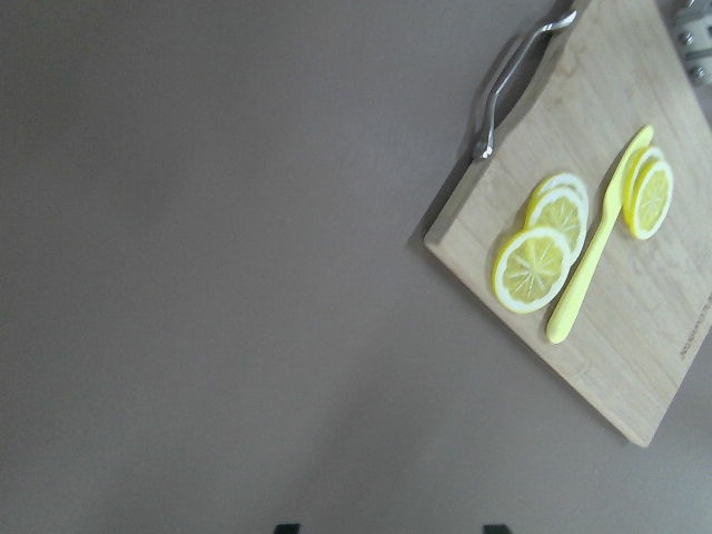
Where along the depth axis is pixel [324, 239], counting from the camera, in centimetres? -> 29.7 centimetres
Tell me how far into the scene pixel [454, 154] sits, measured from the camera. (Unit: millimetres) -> 338 millimetres
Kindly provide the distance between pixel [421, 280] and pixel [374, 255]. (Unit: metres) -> 0.041 metres
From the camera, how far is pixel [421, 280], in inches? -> 13.3 inches
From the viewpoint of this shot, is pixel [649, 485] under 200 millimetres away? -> no
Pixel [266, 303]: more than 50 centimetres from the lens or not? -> no
